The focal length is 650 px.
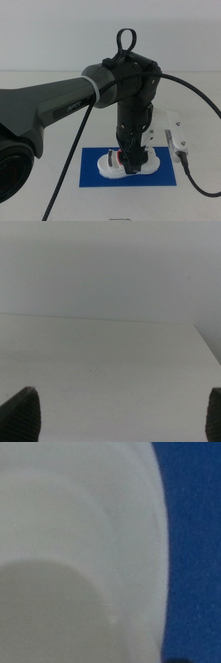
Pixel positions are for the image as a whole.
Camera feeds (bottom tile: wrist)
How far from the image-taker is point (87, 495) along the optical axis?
13.8 centimetres

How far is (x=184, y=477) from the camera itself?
156 mm

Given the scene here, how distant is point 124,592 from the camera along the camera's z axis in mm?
156

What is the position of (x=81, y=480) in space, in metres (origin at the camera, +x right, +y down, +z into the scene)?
(-0.006, -0.015, 0.138)

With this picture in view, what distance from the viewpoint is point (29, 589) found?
0.362 ft

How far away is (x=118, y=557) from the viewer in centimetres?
15.0

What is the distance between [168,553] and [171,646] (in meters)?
0.025

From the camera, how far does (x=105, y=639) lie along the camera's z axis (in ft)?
0.362

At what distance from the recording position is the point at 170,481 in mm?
156

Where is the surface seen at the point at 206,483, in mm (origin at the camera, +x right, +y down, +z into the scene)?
(22, -16, 157)

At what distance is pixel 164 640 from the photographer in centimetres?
16.8

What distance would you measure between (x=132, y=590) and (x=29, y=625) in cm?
5.4
